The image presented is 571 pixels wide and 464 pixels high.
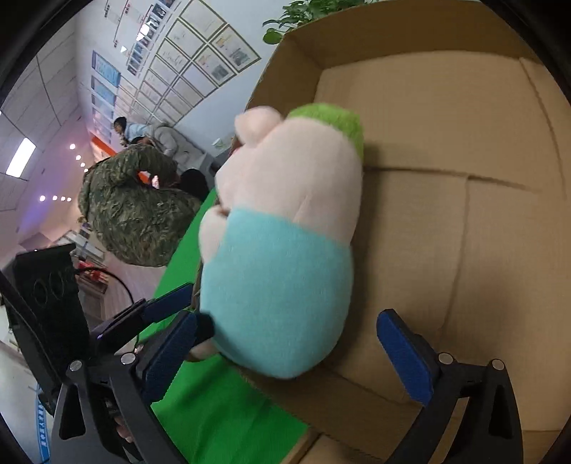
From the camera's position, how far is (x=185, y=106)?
1.604 m

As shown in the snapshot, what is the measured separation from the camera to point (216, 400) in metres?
0.171

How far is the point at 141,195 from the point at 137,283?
283.4 cm

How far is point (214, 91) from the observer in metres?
1.330

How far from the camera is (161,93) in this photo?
58.89 inches

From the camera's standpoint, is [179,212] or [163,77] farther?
[163,77]

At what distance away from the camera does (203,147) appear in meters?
2.201

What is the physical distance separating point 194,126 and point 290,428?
2.437 m

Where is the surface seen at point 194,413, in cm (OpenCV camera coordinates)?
(-10.1, 18.3, 17.6)

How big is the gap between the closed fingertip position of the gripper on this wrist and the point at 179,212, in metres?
1.141

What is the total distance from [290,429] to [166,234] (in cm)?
120.5

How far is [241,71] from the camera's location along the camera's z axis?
1074 mm

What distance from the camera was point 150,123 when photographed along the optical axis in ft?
6.796

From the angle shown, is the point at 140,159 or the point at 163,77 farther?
the point at 163,77

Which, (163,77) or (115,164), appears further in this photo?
(163,77)

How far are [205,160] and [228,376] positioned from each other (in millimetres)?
1989

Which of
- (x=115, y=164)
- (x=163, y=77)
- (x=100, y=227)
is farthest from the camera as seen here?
(x=163, y=77)

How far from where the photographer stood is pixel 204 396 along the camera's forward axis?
181 mm

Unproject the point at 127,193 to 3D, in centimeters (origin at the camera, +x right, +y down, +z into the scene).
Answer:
(-90.2, -31.3, 98.4)

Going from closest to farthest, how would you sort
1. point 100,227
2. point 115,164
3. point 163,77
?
point 115,164 → point 100,227 → point 163,77

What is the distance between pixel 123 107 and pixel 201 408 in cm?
345.0

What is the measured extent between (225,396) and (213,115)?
6.738 feet

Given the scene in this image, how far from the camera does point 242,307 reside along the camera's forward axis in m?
0.098

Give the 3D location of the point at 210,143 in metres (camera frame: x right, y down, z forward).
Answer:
(-0.807, -1.122, 2.058)

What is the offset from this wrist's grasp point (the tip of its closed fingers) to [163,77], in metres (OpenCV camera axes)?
(-1.094, -1.559, 1.151)
